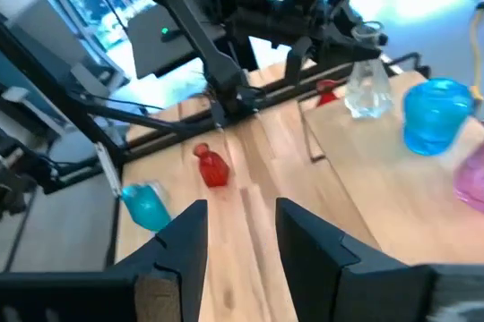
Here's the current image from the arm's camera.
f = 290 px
How much does the wrist need to advance for the fingertips to be even with the pink vase near (474,180)?

I'd say 19.5 centimetres.

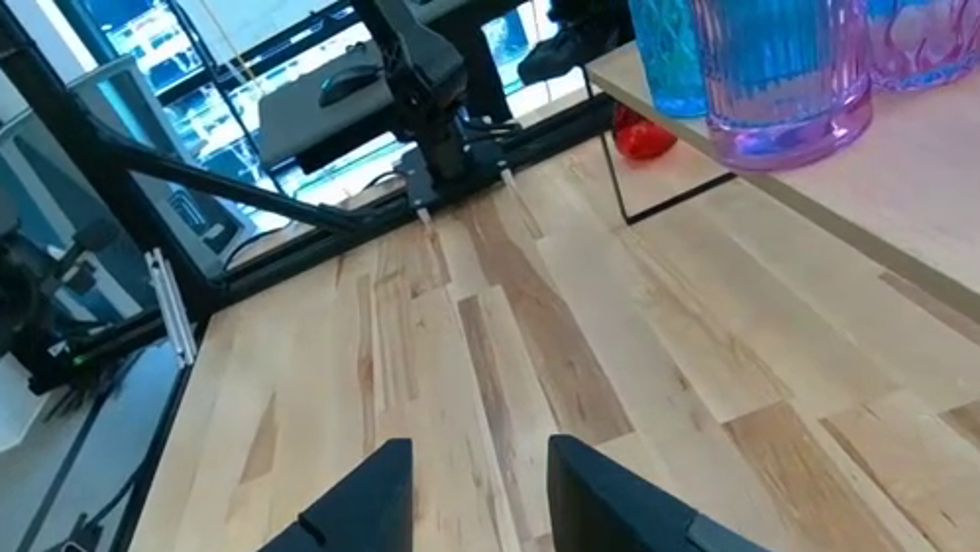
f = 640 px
How much does the wrist need to advance for the fingertips to be even with the ribbed pink vase near (931,36)?

I'd say 19.1 centimetres.

